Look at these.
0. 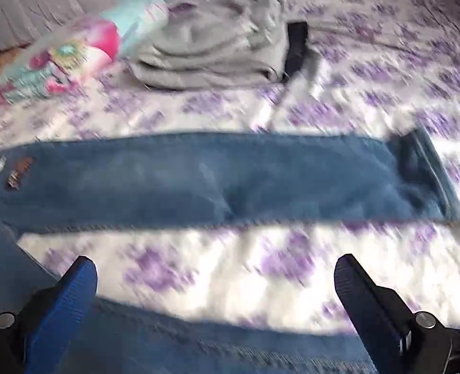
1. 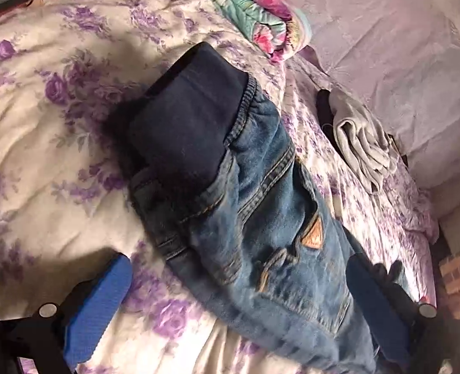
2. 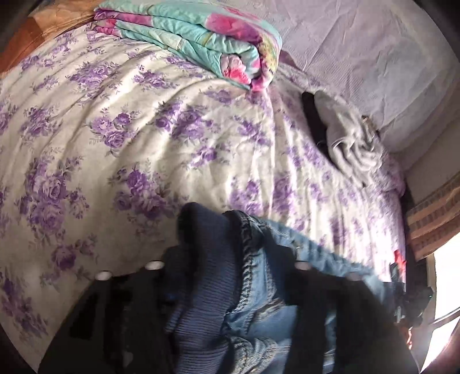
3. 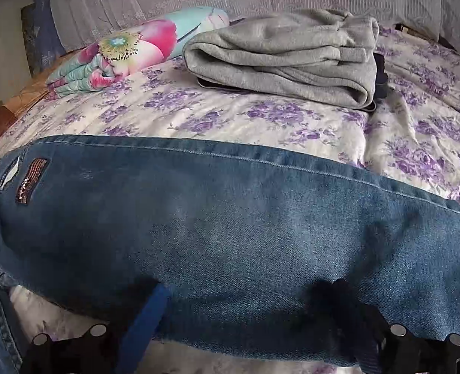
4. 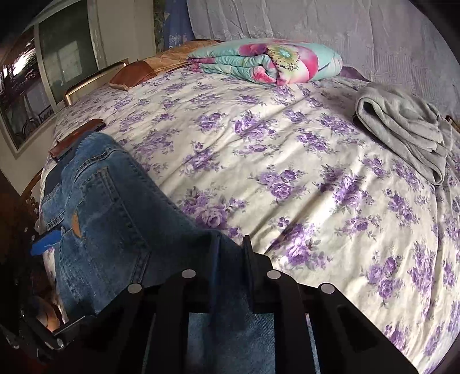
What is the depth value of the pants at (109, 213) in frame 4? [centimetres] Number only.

11.9

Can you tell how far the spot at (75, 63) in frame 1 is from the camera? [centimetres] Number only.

12.5

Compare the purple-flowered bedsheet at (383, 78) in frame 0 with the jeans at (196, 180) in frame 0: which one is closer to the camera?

jeans

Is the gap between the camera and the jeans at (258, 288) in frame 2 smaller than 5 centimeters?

no

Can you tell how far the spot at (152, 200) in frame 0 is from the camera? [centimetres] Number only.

26.3

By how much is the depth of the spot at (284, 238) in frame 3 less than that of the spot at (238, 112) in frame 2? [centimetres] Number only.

11.6

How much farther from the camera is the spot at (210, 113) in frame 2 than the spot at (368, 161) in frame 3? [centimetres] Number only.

3.8

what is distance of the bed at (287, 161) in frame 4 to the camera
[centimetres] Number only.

20.7

